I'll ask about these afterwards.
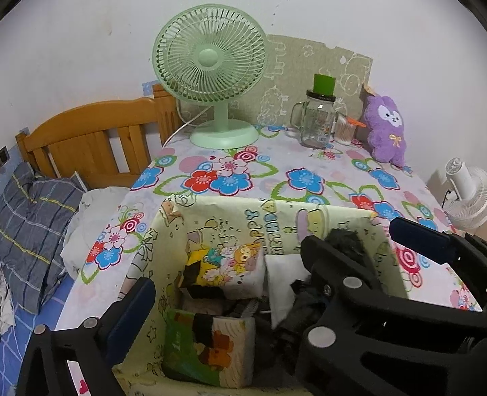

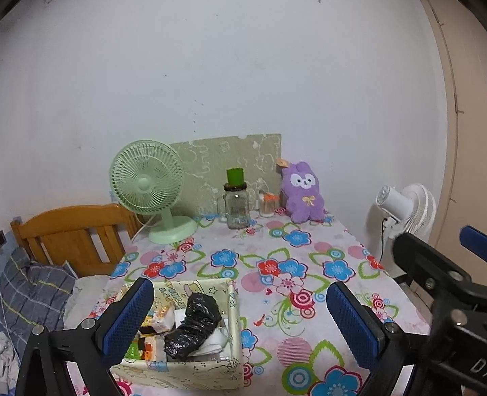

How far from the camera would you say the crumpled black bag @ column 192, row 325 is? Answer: ~23.2 centimetres.
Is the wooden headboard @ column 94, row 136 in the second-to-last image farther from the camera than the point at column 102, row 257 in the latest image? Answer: No.
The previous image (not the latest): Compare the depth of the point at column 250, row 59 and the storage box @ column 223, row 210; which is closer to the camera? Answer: The storage box @ column 223, row 210.
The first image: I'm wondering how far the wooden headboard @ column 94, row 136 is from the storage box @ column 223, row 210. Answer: ~71.7 centimetres.
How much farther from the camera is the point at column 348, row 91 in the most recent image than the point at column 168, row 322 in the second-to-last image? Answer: 54.0 centimetres.
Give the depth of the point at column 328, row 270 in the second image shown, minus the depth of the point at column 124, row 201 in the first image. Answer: 11.9 centimetres.
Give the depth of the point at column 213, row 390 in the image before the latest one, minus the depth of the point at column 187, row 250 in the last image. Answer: -47.7 centimetres.
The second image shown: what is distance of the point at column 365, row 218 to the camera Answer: ~87.9 centimetres.
